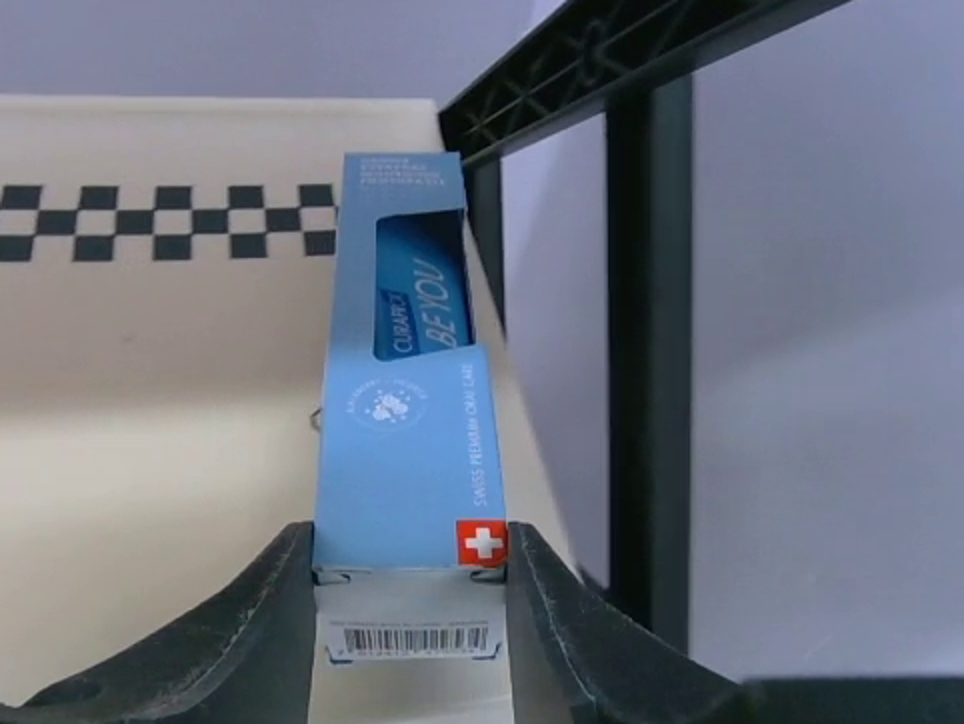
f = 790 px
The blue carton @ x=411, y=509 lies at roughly 5.8 inches from the camera.
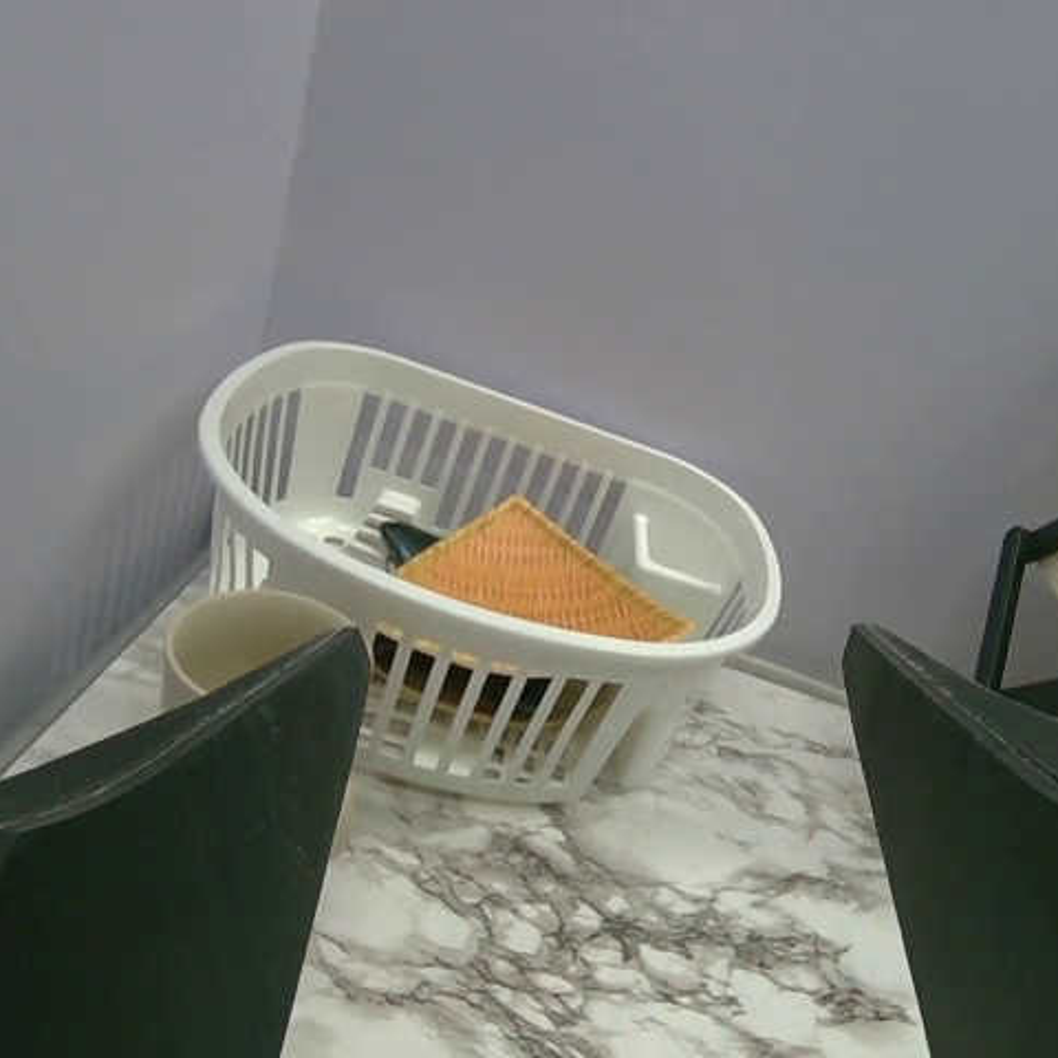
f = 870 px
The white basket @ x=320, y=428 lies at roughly 27.6 inches from the camera.
